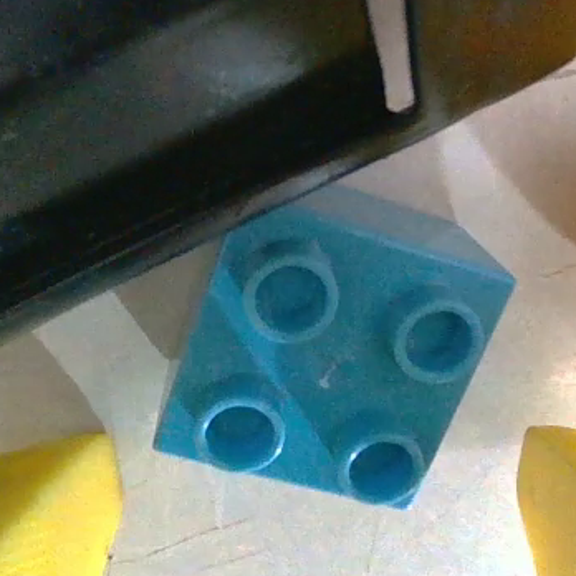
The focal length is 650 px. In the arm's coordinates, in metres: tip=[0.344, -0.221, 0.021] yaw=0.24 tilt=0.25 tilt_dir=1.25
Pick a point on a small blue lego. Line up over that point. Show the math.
Small blue lego: pixel (351, 308)
Where the gripper would land: (314, 451)
Offset right in the image ≈ 0.001 m
Offset up in the image ≈ 0.031 m
Image right, in the arm's axes = (cos(yaw), sin(yaw)) = (cos(0.24), sin(0.24)) = (0.971, 0.238)
Image up, in the arm's axes = (-sin(yaw), cos(yaw)) = (-0.238, 0.971)
Move = offset right × image right + offset up × image up = 0.001 × (0.971, 0.238) + 0.031 × (-0.238, 0.971) = (-0.006, 0.030) m
Goal = tip + move = (0.344, -0.221) + (-0.006, 0.030) = (0.338, -0.191) m
Length of the move = √((-0.006)² + 0.030²) = 0.031 m
Already lined up (within 0.02 m)? 0.031 ≥ 0.02, so no
